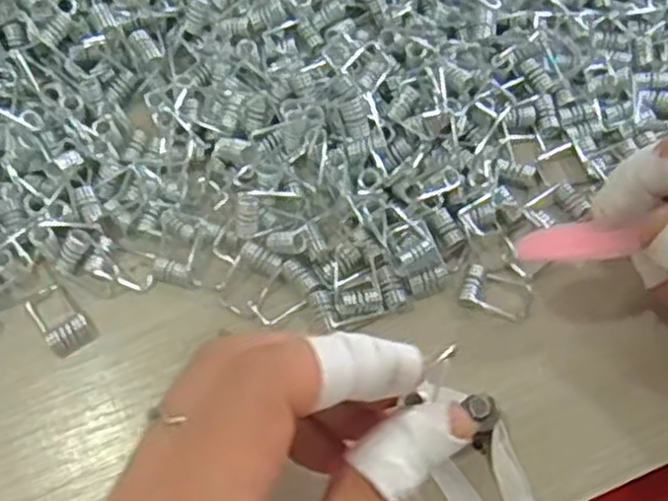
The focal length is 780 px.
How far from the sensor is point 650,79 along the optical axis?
0.923ft

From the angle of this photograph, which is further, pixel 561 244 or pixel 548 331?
pixel 548 331

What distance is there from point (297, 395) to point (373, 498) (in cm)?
3.6

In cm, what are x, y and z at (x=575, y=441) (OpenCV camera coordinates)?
(7.4, 5.9, 23.8)

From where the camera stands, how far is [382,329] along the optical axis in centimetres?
25.5

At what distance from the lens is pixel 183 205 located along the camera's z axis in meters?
0.272

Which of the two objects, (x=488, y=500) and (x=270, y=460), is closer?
(x=270, y=460)

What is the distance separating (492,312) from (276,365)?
11.4 cm

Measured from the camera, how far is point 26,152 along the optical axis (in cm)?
26.9

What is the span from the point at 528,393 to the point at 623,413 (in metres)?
0.030

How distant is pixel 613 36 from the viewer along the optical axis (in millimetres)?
287

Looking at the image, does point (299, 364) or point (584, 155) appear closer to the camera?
point (299, 364)

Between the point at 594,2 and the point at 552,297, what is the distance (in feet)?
0.396

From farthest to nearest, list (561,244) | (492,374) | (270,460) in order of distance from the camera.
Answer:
(492,374) → (561,244) → (270,460)

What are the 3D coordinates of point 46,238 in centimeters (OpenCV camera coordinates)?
(-9.5, -0.4, 26.1)

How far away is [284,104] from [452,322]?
0.096m

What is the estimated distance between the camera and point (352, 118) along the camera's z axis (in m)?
0.267

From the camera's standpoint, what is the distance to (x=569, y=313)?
0.255 meters

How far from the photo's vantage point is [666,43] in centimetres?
28.9

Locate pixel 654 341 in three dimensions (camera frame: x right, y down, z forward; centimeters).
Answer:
(10.4, 3.0, 25.0)

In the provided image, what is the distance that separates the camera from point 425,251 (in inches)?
9.91

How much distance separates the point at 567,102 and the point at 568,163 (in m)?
0.024

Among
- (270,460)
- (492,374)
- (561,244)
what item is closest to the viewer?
(270,460)
